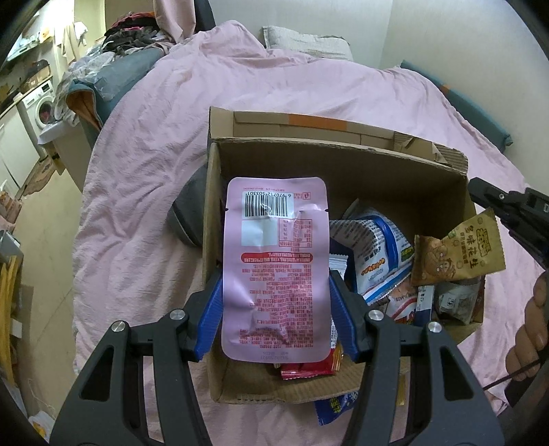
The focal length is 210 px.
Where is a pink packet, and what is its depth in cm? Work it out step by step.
Position in the image: (277, 312)
Edges: (223, 270), (328, 270)
Size in the image = 328 − 223 = 105 px
True size ≈ 5.5 cm
Distance = focal length × true size ÷ size in the image = 210 × 5.5 ÷ 105 = 11.0 cm
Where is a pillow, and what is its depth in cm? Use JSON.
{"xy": [330, 47], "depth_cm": 103.6}
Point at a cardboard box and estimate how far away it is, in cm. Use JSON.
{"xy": [369, 163], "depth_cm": 17.0}
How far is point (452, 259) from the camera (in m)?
0.159
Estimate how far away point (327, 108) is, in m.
0.482
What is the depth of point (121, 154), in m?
0.258
